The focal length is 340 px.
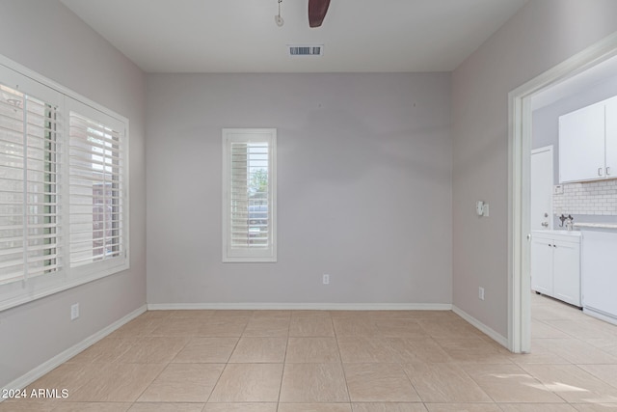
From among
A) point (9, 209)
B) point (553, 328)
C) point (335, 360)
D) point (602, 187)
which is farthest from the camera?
point (602, 187)

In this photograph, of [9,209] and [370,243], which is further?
[370,243]

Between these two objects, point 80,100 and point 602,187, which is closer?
point 80,100

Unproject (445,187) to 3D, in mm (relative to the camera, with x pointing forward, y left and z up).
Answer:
(4344, -1737, 232)

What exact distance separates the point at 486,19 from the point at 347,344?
3.24 m

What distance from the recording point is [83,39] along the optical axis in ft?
10.3

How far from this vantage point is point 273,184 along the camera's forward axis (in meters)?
4.32

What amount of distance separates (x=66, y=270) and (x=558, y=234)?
5.67m

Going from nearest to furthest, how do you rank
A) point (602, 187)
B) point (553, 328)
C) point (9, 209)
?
1. point (9, 209)
2. point (553, 328)
3. point (602, 187)

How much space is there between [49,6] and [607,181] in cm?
629

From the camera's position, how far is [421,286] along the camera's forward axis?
4348 mm

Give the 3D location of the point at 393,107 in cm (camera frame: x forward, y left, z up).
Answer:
(434, -108, 124)

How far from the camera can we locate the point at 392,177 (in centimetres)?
434

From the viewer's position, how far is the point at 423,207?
14.2 ft

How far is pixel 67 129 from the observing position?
292 centimetres

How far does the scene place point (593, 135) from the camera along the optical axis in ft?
14.3

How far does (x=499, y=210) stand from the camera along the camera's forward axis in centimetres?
327

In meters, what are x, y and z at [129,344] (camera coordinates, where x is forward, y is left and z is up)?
(3.24, 1.68, -1.31)

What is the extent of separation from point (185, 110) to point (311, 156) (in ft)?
5.56

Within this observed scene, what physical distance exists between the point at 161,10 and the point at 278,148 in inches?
74.5

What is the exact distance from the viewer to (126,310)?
3.87 meters

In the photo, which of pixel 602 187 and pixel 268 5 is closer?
pixel 268 5

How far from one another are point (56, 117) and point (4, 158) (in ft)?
2.17
